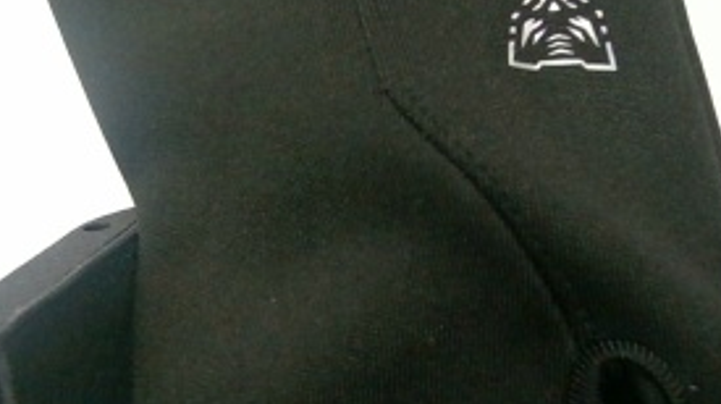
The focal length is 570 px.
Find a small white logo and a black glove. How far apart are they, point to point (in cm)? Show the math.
Small white logo: pixel (562, 24), depth ~ 7.8 cm
Black glove: pixel (399, 190), depth ~ 7.3 cm
Gap in the image plane ~ 3.2 cm
Depth gap = 7.8 - 7.3 = 0.5 cm
Total distance = sqrt(gap in the image plane**2 + depth gap**2) = sqrt(3.2**2 + 0.5**2) = 3.2 cm
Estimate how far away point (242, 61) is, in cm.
8.0
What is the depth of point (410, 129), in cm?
7.2
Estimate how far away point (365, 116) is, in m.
0.073
